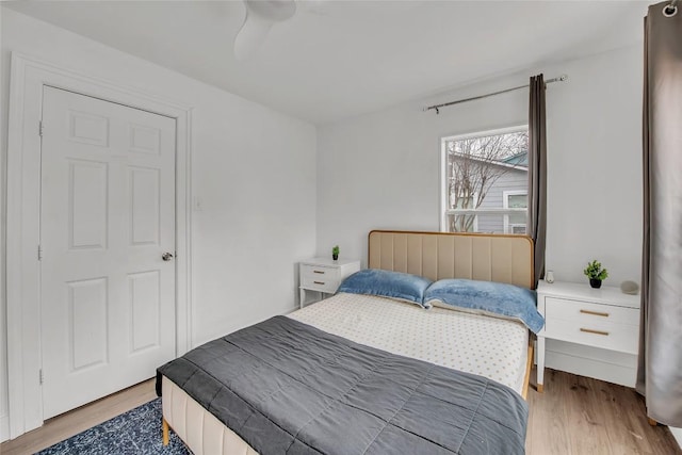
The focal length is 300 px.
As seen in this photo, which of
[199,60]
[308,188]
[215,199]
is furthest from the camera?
[308,188]

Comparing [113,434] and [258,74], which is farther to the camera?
[258,74]

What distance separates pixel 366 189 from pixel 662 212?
2404 millimetres

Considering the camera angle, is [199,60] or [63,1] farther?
[199,60]

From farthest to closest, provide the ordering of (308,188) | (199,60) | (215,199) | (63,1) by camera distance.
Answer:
(308,188) → (215,199) → (199,60) → (63,1)

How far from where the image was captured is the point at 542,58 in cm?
225

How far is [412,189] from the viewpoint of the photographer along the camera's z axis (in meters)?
3.11

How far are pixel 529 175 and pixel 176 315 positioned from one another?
10.2 feet

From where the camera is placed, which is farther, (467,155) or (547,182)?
(467,155)

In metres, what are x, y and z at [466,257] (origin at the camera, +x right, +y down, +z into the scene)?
(1.14, 0.27, 2.70)

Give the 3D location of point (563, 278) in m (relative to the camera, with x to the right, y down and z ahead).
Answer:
(1.76, 0.41, 2.36)

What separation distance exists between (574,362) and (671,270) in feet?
4.09

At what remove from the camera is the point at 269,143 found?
3.24m

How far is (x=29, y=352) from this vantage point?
1.76 meters

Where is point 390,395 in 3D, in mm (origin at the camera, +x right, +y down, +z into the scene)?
(200, 679, 1197)

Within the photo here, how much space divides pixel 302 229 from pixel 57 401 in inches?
97.7

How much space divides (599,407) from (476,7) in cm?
261

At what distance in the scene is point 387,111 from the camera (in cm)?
327

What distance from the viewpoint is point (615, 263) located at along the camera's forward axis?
2.17 meters

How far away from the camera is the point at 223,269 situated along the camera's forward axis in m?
2.82

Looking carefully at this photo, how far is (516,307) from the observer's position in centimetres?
201

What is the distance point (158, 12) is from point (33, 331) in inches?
79.7

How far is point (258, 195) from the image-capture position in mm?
3143
